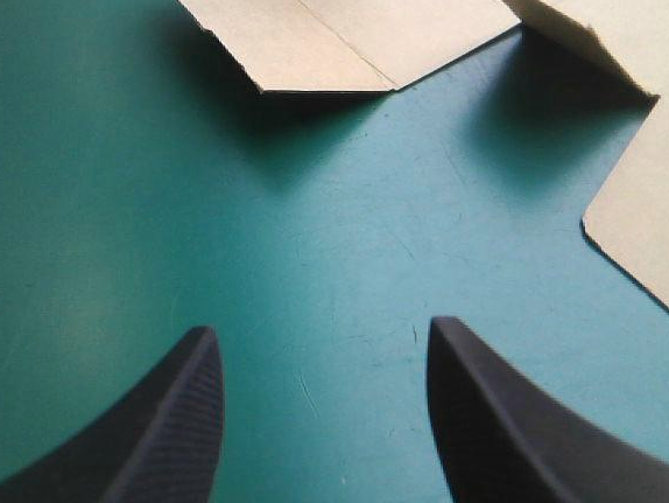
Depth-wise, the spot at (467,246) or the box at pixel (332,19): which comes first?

the spot at (467,246)

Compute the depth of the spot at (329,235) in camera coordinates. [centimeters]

~29.6 centimeters

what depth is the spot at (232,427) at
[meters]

~0.247 meters

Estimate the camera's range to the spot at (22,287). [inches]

~11.4 inches

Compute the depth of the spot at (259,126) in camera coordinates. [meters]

~0.341 meters

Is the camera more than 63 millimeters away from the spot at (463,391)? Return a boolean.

true

